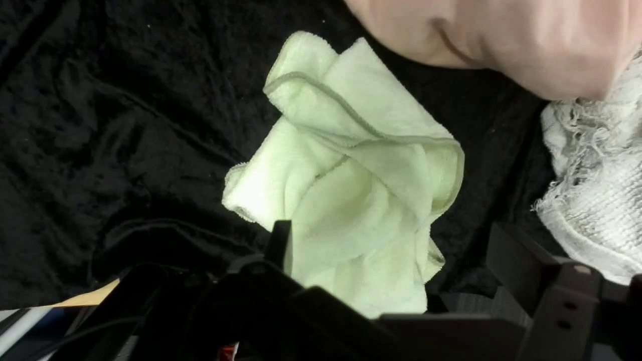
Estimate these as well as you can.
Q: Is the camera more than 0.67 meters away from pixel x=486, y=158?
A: No.
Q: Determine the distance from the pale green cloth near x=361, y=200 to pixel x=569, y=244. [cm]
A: 18.0 centimeters.
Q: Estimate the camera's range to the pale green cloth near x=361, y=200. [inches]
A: 10.4 inches.
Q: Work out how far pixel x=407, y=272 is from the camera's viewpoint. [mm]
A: 280 millimeters.
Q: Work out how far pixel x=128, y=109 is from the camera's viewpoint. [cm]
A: 28.2 centimeters.
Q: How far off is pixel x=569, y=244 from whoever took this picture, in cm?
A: 29.8 centimeters.
